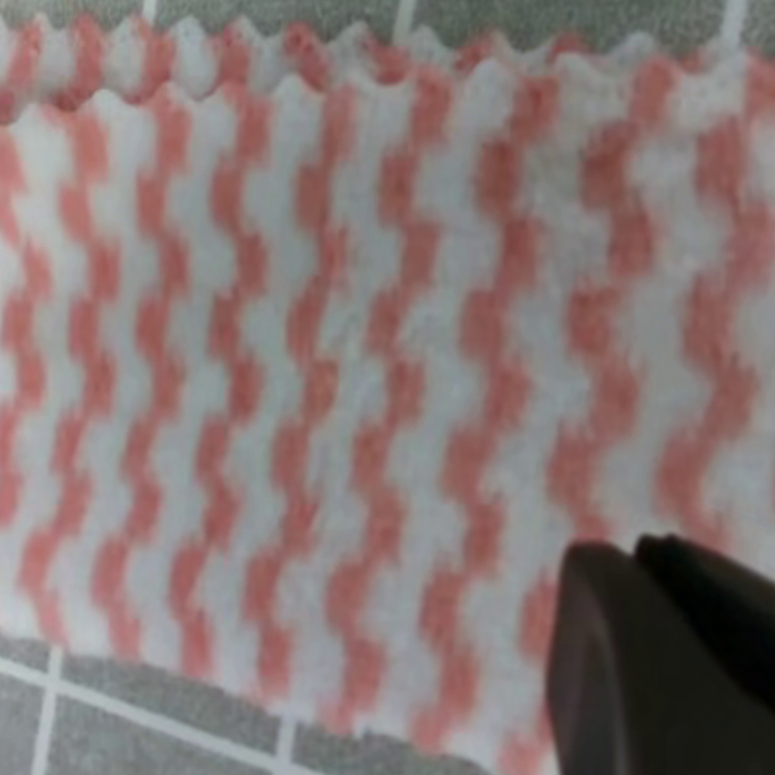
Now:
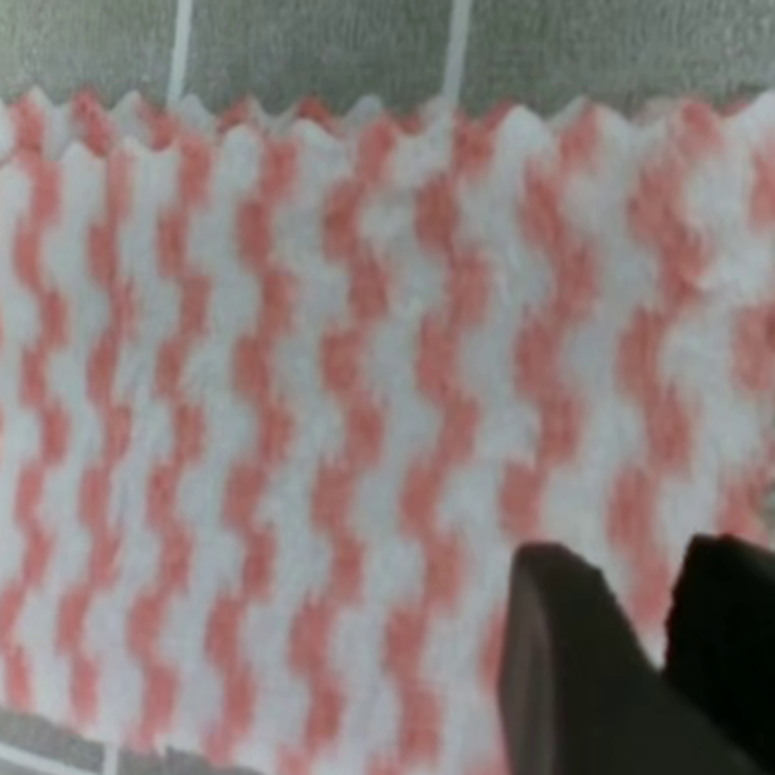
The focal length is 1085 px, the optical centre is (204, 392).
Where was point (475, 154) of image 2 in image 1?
[772, 98]
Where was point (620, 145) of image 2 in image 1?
out of view
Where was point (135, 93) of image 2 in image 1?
[360, 24]
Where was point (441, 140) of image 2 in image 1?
[732, 81]
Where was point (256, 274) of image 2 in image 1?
[497, 222]
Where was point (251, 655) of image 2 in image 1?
[473, 635]
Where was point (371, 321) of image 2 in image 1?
[633, 278]
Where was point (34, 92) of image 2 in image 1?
[241, 21]
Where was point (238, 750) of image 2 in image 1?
[453, 737]
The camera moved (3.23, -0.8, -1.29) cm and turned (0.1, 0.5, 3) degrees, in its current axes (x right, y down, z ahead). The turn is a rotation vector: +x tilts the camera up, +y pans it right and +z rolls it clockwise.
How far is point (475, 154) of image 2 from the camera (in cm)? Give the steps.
Same point in image 1: (772, 98)
Lens distortion: small
Without the rotation = (772, 98) rotated by (-0.1, -0.5, -3) degrees = (744, 72)
Parallax in x = 744 − 475 = 269 px
Pixels from centre = 744 − 204 = 540 px
Depth = (focal length × move right − pixels from centre × move ahead) / parallax = (1085 × 3.23 − 540 × (-1.29)) / 269 = (3504.55 − (-696.6)) / 269 = 4201.15 / 269 = 15.6 cm
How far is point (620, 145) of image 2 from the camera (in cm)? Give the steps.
Same point in image 1: out of view, so can't triangulate
Depth ≈ 15.2 cm
